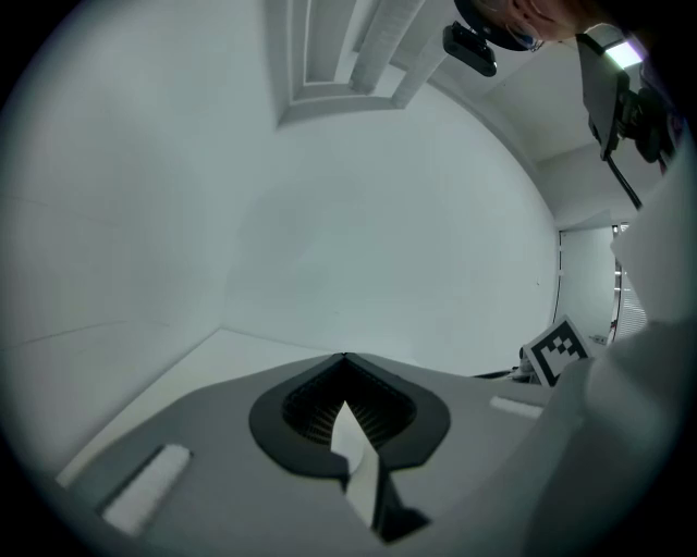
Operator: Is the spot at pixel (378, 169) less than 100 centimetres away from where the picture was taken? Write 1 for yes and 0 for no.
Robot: 1
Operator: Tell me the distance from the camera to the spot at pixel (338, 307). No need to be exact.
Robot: about 59 centimetres
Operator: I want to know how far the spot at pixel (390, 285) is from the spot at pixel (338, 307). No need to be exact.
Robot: about 22 centimetres
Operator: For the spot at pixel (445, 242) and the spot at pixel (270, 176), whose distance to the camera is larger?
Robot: the spot at pixel (445, 242)
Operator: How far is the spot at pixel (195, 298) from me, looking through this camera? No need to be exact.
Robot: about 34 centimetres
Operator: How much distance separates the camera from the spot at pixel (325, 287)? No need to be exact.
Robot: about 58 centimetres
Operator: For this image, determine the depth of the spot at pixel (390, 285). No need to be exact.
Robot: about 64 centimetres
